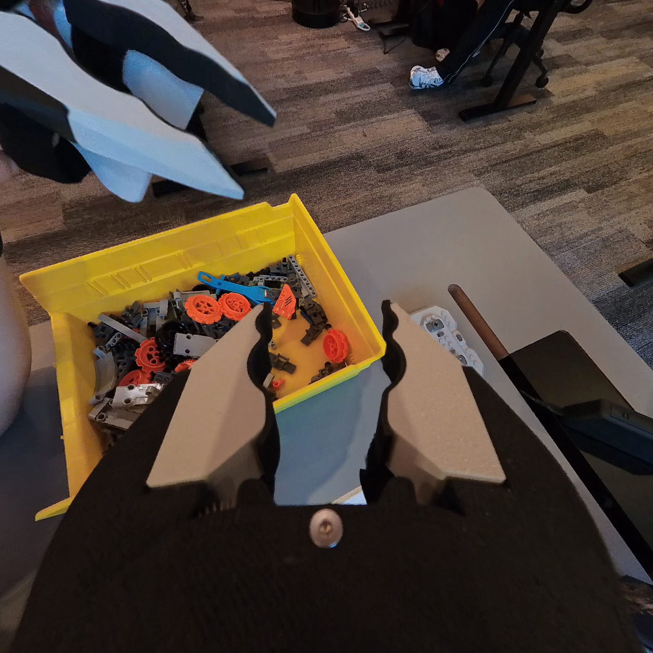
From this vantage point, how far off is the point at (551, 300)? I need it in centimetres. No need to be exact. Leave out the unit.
40
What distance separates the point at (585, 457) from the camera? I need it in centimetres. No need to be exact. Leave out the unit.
31
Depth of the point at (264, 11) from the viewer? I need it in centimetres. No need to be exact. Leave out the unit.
225
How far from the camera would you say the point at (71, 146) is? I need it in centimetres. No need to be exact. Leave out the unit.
13
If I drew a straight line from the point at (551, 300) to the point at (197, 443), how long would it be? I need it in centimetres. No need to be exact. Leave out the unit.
48
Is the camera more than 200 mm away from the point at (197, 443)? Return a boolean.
false
